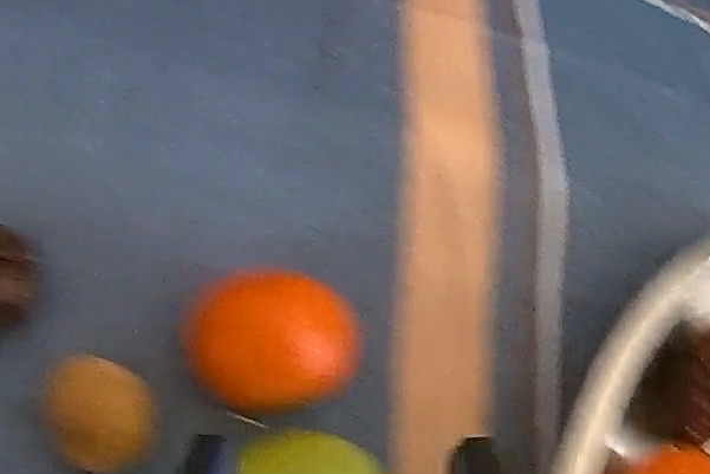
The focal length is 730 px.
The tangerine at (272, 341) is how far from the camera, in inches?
6.0 inches

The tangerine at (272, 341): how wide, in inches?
1.5 inches

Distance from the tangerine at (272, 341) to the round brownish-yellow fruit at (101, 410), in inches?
1.6 inches

